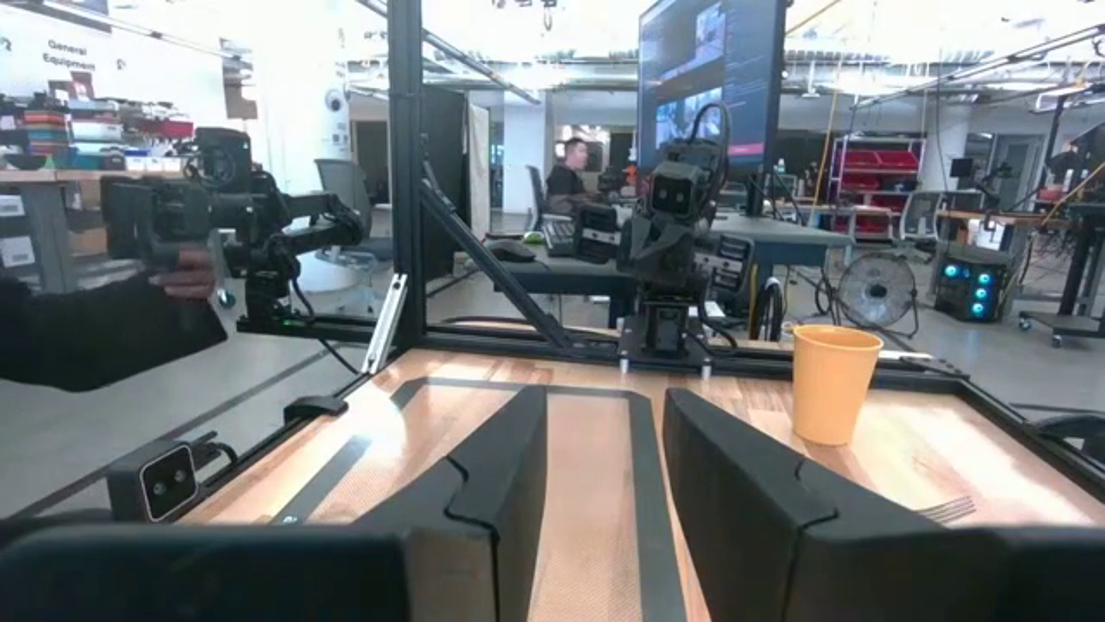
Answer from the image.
max dimension of the cup: 4.7 in
the cup distance from lens: 20.6 in
